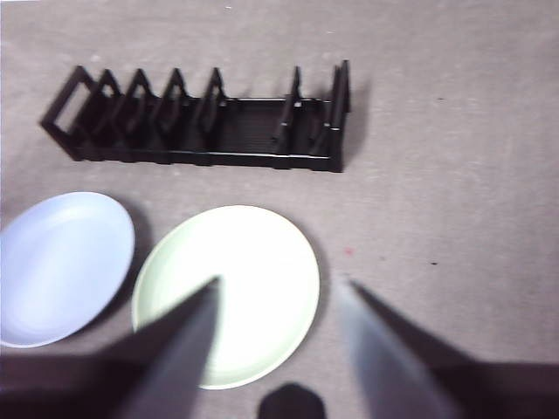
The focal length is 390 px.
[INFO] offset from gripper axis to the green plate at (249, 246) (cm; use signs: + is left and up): +4.3, -13.9
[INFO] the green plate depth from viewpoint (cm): 46.6
